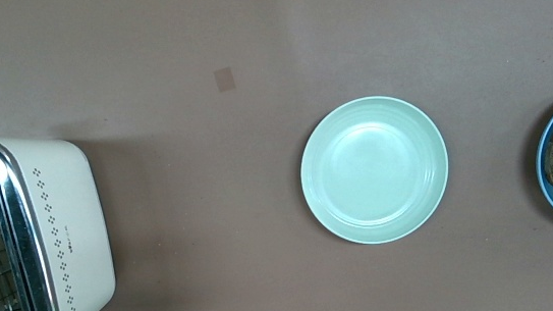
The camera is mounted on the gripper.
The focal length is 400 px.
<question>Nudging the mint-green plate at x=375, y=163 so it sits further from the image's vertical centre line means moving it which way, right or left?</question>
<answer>right</answer>
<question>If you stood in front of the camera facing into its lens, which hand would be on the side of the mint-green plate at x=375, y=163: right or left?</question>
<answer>left</answer>
